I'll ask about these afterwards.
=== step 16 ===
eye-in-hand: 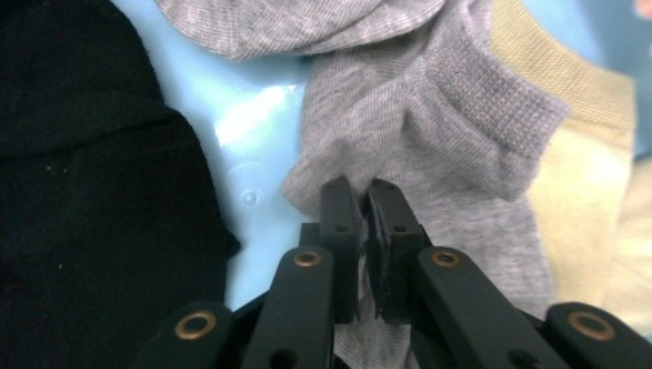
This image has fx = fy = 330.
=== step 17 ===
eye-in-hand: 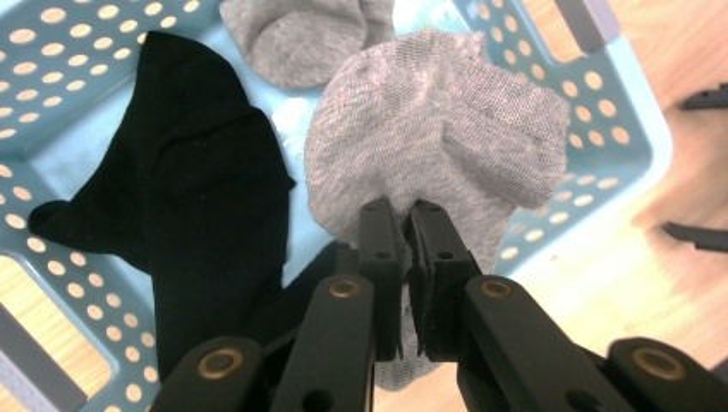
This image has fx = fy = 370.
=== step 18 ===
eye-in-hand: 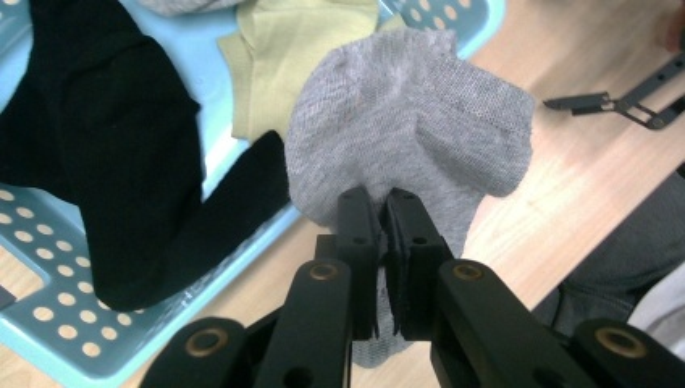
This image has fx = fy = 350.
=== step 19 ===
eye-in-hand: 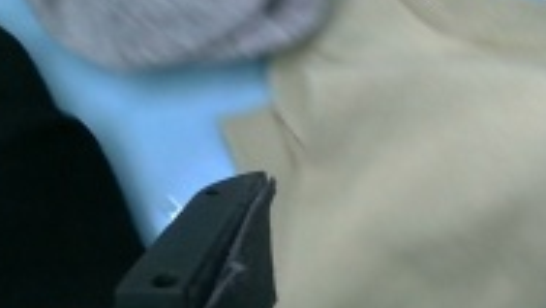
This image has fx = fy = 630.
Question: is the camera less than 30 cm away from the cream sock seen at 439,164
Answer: yes

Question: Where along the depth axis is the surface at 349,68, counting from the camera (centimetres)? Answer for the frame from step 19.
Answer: 18.0

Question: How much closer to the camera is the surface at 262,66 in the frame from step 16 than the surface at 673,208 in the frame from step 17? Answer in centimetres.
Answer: 15.4

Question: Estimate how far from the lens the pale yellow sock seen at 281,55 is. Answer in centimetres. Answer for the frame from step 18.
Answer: 23.4

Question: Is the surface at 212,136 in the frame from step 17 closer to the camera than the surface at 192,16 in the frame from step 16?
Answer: no

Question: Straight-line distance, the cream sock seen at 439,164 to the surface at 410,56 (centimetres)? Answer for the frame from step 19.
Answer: 3.4

